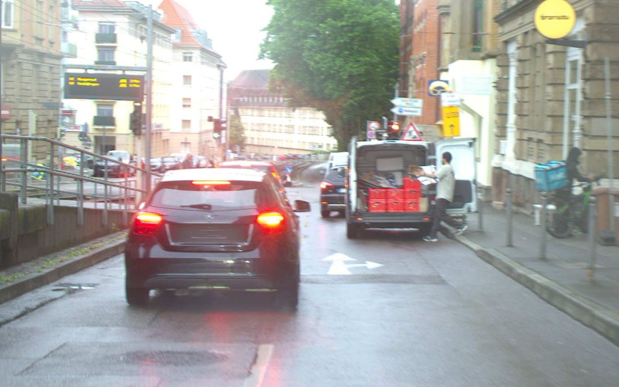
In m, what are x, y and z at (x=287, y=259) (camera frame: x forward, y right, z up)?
(13.46, -0.21, -0.64)

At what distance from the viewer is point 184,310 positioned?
13.6 m

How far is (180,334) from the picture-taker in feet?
41.5

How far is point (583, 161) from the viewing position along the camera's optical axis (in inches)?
991

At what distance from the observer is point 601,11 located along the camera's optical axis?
26191 millimetres

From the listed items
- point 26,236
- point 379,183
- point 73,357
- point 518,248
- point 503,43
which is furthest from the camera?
point 503,43

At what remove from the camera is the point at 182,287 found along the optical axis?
13415mm

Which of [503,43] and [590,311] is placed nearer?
[590,311]

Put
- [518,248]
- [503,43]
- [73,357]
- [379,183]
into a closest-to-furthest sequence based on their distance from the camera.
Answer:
[73,357] < [518,248] < [379,183] < [503,43]

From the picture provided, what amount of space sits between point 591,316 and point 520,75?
90.6ft

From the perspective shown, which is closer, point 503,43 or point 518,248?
point 518,248

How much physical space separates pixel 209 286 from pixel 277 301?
0.73 meters

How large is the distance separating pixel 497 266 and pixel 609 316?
309 inches

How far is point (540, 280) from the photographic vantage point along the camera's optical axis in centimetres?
1666

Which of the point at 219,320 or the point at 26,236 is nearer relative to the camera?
the point at 219,320

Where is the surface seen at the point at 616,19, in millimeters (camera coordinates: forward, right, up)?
(25792, 5705, 3212)

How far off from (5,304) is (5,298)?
0.05 meters

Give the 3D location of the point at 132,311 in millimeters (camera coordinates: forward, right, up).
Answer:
(13752, -1745, -1153)

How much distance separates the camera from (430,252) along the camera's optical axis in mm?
23494

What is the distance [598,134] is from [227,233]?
568 inches

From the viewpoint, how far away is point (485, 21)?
45349mm

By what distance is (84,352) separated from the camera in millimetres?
11339

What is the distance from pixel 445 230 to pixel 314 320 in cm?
1339
